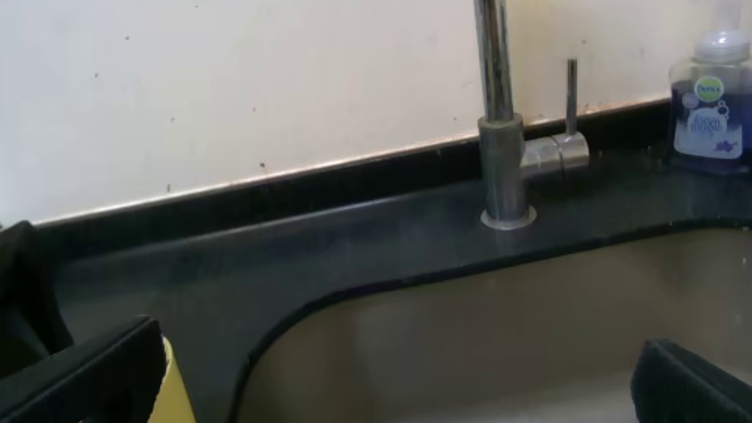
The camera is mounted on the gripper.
Which of the soap bottle at (721, 80) or the faucet would a right-to-left scan of the image pass over first? Answer: the soap bottle
Is it wrong to say that the soap bottle at (721, 80) sits left of the faucet from the camera's point of view? Answer: yes
